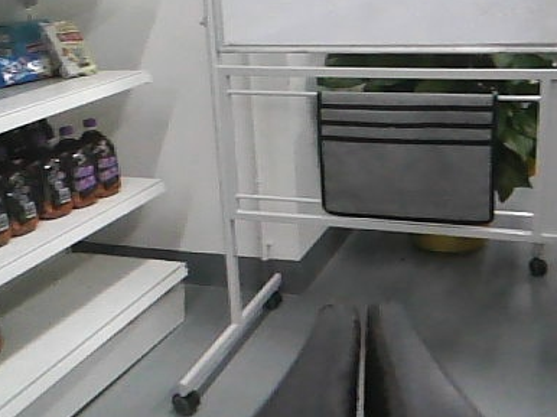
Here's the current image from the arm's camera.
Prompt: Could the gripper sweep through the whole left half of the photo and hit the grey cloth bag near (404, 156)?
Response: no

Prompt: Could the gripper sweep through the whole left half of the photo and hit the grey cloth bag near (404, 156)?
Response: no

